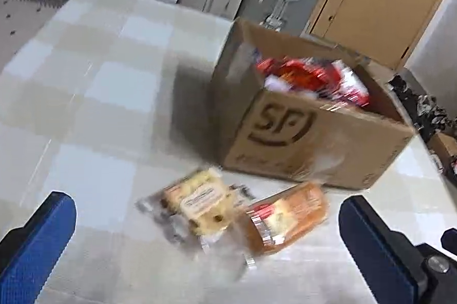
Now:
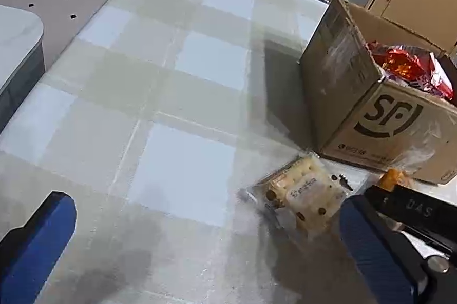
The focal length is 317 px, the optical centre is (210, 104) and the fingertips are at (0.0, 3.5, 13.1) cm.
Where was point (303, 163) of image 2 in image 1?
[201, 175]
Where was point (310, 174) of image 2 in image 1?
[207, 185]
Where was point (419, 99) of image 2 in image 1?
[310, 105]
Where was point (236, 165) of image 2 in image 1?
[136, 179]
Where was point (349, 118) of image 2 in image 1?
[242, 129]
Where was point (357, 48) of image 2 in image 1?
[247, 64]
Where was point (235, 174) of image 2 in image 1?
[134, 187]
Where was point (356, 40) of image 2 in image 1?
[248, 56]
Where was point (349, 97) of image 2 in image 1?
[240, 109]
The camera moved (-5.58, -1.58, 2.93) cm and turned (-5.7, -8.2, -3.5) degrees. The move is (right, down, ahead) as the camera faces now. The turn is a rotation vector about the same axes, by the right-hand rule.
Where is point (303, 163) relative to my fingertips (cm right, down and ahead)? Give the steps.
Same point in image 1: (201, 175)
Lens distortion: too large to triangulate
Depth by eye ≈ 28.9 cm
Right of the camera ≈ 8.9 cm
Down from the camera ≈ 5.6 cm
Offset = (right, down, depth) - fingertips = (8.9, 5.6, 28.9) - (0.0, 3.5, 13.1) = (8.9, 2.1, 15.8) cm
Is that point where the fingertips would close? no
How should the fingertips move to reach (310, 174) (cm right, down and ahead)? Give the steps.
Same point in image 1: (207, 185)
Lens distortion: too large to triangulate
Depth by eye ≈ 28.1 cm
Right of the camera ≈ 9.4 cm
Down from the camera ≈ 6.5 cm
Offset = (right, down, depth) - fingertips = (9.4, 6.5, 28.1) - (0.0, 3.5, 13.1) = (9.4, 3.0, 15.0) cm
Is that point where the fingertips would close? no
